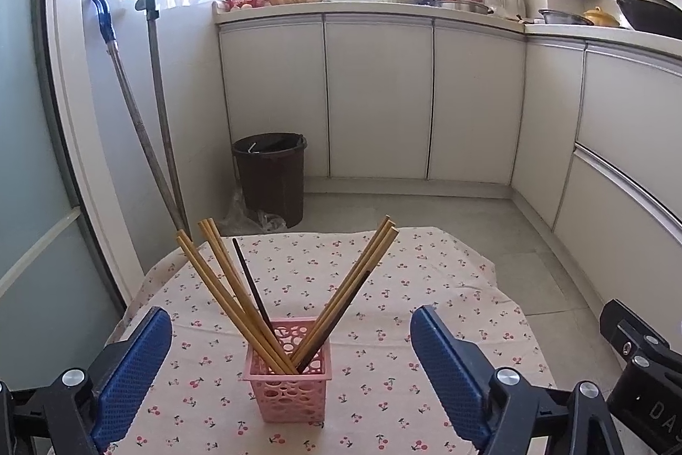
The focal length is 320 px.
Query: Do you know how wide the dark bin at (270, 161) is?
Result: 8.6 inches
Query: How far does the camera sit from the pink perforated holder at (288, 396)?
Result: 10.8 inches
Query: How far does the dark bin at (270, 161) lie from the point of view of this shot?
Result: 39.7 inches
